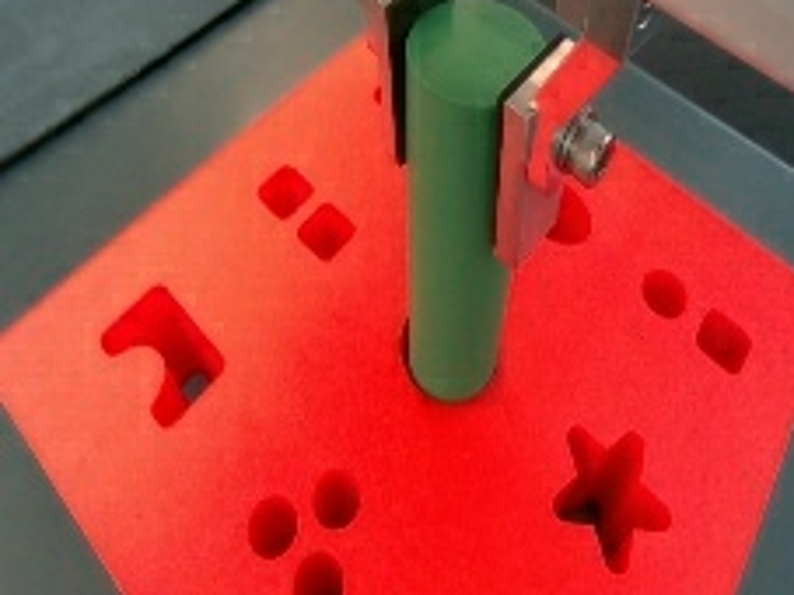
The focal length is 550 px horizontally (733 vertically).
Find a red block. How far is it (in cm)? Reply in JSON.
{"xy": [320, 547], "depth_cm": 16.2}
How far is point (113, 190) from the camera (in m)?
0.28
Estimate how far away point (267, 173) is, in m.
0.23
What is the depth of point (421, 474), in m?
0.17
